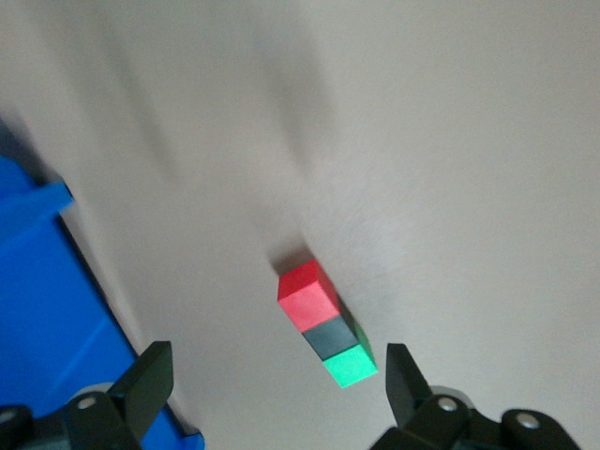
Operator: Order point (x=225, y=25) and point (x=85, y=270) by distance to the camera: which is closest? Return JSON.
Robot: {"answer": "point (x=225, y=25)"}
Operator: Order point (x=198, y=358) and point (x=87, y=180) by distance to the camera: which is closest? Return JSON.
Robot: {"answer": "point (x=87, y=180)"}
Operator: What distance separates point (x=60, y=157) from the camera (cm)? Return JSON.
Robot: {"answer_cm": 23.9}
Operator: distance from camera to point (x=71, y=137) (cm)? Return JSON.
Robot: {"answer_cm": 23.4}
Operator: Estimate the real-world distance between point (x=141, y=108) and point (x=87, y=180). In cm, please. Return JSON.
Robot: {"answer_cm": 6.4}
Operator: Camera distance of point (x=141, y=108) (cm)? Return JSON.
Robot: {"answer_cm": 22.8}
